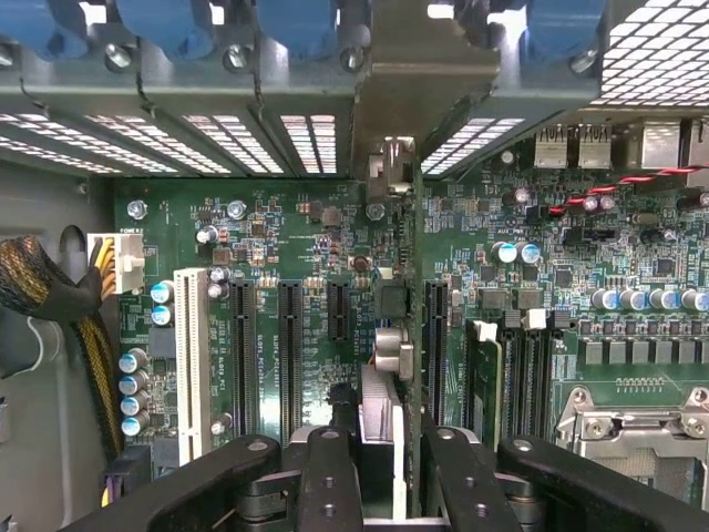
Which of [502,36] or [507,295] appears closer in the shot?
[502,36]

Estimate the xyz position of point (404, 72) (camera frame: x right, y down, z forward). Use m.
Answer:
(0.009, -0.033, 0.072)

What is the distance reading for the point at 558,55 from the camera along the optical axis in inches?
2.88

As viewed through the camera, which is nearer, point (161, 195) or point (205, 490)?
point (205, 490)

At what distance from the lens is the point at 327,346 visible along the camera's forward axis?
189 mm

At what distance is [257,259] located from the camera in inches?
7.28

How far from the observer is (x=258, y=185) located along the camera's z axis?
0.601ft

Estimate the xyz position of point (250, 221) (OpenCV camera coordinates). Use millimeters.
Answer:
(-43, -21, 184)

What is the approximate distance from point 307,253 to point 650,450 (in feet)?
0.580

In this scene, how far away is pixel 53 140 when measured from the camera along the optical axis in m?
0.111

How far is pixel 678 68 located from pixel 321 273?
0.134 metres

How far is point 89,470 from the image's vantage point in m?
0.175

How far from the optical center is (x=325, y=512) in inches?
2.94

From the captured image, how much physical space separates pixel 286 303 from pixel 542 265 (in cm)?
11.1

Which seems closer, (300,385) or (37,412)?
(37,412)

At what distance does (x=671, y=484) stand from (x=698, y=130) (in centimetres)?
15.4

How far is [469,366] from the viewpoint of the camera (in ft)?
0.617

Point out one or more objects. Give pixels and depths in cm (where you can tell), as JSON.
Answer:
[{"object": "motherboard", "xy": [299, 221], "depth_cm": 18.5}, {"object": "gpu", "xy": [381, 405]}]
